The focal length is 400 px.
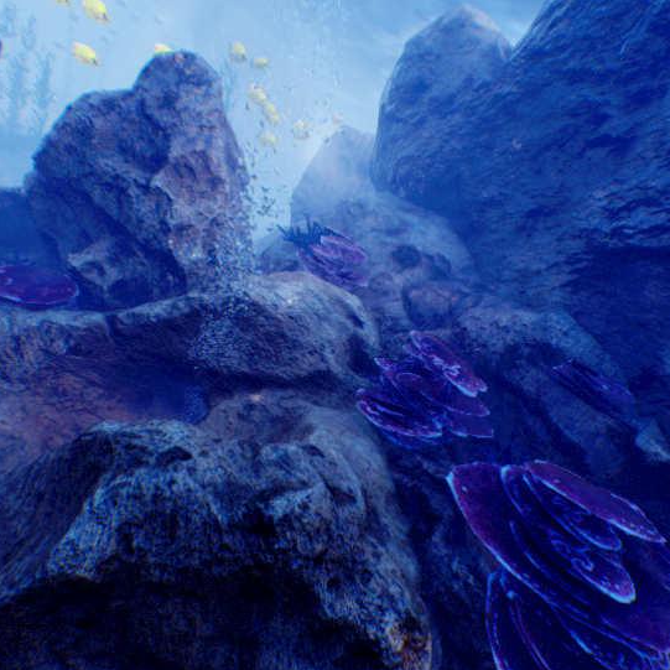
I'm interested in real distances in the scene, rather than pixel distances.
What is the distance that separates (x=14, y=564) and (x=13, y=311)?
11.1ft

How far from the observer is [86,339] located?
182 inches

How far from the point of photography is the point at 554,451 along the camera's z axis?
4.28 m

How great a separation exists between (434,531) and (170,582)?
2168mm

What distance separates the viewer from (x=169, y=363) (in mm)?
4830

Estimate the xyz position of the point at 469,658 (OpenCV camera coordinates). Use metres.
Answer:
(1.06, 2.53, 2.92)

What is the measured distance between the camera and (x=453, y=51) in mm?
7632

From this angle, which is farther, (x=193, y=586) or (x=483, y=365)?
(x=483, y=365)

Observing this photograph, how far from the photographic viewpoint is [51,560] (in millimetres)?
1900

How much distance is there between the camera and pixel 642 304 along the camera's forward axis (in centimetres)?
430

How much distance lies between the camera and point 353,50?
88.9 ft

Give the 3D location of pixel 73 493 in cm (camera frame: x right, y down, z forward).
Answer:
(-158, 97, 244)

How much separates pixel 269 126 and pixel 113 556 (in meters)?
38.7

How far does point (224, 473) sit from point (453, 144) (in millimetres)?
6968

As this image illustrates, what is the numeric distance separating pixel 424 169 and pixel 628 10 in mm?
3468

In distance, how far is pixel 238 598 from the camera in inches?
84.6

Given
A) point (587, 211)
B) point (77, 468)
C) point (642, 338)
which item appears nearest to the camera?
point (77, 468)

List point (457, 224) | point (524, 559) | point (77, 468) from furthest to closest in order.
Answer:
point (457, 224) > point (524, 559) > point (77, 468)

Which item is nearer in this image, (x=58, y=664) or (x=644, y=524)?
(x=58, y=664)

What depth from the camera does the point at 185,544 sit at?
2079mm

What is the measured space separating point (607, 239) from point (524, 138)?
244 cm

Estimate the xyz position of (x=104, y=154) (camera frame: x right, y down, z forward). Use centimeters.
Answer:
(-284, -222, 519)

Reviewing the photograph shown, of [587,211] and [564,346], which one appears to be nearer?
[564,346]
